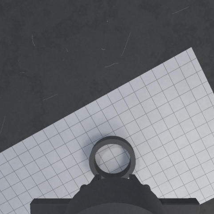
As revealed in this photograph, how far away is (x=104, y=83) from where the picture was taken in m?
0.372

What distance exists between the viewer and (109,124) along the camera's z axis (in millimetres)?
383

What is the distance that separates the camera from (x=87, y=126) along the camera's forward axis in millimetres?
386

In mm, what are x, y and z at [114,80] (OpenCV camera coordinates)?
(15, -54, 370)

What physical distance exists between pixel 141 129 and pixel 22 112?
0.255 metres

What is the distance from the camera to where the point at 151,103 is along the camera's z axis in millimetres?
372

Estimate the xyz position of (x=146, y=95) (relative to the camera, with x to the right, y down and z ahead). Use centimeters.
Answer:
(8.1, -2.4, 37.0)

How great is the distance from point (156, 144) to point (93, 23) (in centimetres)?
27.9

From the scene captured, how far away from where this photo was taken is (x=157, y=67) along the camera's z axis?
361 millimetres

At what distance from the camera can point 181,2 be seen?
0.343m

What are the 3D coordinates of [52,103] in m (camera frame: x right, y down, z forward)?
(-0.114, -0.008, 0.384)

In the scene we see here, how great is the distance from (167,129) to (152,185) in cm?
13.1

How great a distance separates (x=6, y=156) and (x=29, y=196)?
0.104m

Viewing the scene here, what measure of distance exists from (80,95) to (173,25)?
0.762 feet

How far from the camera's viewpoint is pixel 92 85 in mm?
374

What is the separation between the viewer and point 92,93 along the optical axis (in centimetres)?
37.6

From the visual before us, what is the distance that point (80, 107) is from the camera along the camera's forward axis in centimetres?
38.2

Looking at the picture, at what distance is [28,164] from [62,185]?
0.287ft
